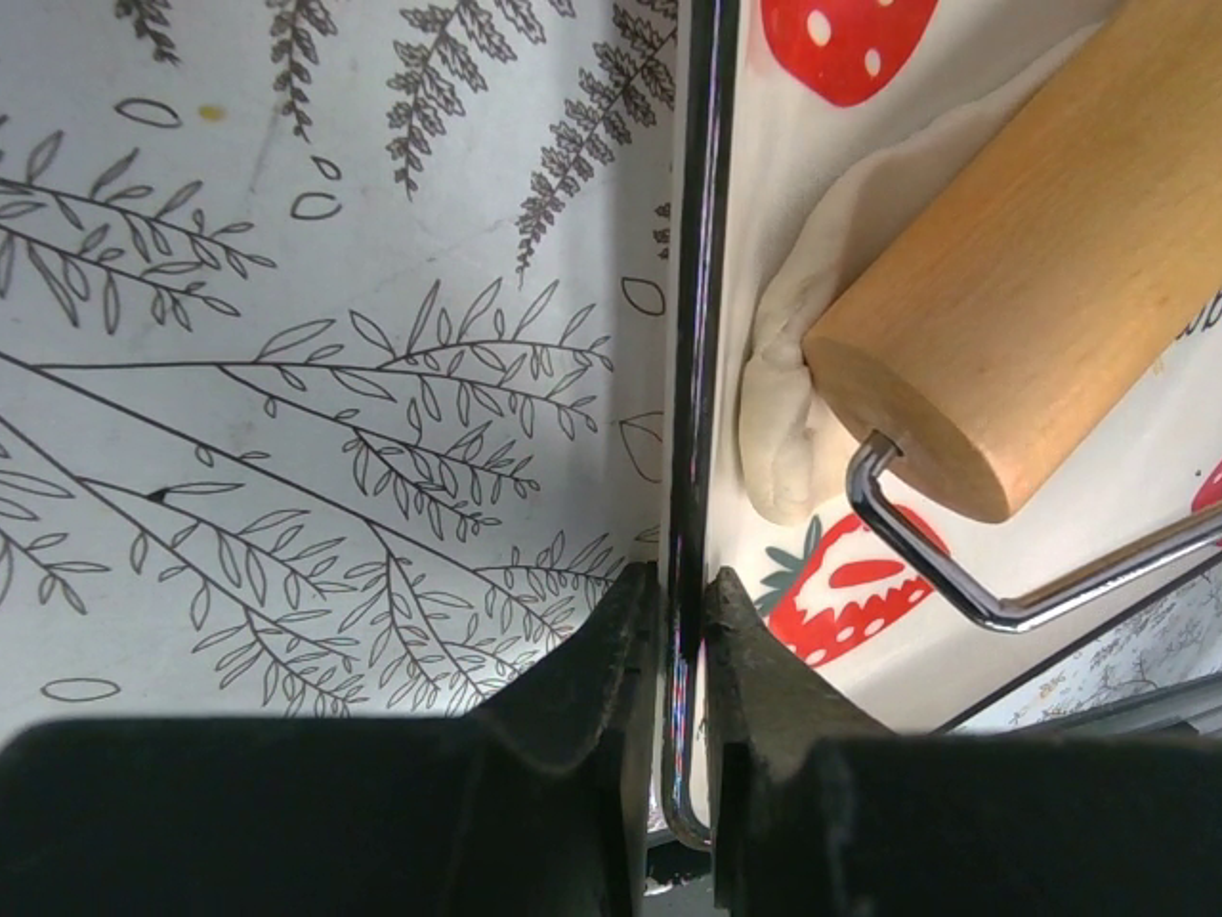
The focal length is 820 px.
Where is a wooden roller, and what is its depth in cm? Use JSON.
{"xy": [1033, 291], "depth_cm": 11.2}
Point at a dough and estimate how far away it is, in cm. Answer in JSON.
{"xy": [797, 447], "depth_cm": 14.1}
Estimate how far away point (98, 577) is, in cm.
9.7
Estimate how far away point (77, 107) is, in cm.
7.5
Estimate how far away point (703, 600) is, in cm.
11.5
